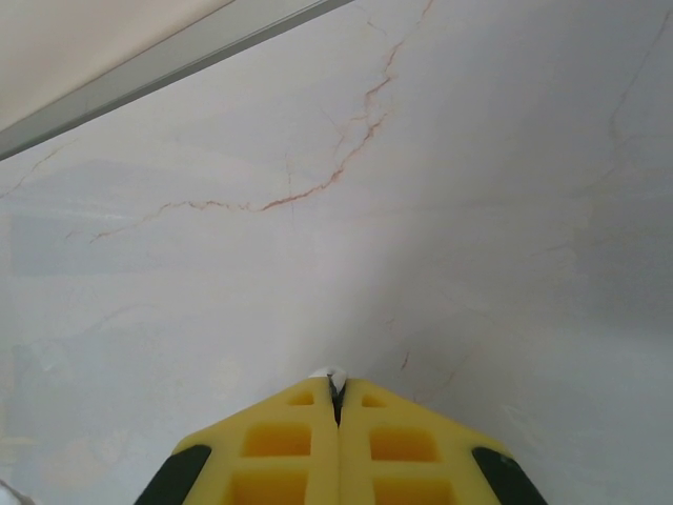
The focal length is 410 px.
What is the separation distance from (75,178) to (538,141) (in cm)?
27.0

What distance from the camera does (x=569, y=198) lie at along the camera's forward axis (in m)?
0.11

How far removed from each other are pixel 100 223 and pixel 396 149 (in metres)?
0.20

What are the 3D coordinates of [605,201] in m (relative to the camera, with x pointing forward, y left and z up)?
(0.102, -0.067, 0.013)

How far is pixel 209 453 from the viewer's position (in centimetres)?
6.1

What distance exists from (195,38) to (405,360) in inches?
6.96

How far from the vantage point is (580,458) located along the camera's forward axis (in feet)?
0.34

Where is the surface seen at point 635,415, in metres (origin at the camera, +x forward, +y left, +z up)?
(0.098, -0.072, -0.039)

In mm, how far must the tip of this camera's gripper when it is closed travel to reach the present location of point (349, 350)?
50

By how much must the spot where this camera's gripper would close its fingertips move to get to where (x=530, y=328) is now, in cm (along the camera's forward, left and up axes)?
(1.7, -5.2, 1.3)

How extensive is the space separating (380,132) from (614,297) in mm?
83

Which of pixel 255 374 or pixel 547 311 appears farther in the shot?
pixel 255 374

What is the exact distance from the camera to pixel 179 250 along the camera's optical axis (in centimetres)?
20.0

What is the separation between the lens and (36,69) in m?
0.26

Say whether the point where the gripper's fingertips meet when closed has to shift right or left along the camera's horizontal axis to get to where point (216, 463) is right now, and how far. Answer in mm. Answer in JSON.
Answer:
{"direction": "left", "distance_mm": 18}

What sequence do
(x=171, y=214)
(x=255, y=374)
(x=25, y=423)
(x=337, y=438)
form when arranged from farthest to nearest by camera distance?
1. (x=25, y=423)
2. (x=171, y=214)
3. (x=255, y=374)
4. (x=337, y=438)

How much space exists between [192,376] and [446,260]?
133mm

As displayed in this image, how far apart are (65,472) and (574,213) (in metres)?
0.32

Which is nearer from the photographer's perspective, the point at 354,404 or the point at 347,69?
the point at 354,404

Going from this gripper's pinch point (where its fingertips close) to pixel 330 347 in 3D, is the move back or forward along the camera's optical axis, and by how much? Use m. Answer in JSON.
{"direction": "forward", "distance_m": 0.055}

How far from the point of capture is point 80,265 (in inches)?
10.18

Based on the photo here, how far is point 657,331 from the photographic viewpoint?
9.6 centimetres

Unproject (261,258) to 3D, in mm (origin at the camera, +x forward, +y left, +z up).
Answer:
(168, 30, -2)

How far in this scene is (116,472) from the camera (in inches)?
9.09

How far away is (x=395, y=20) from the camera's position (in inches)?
5.32

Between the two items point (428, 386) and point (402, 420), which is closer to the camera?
point (402, 420)

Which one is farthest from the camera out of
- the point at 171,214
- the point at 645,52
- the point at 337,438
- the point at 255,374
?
the point at 171,214
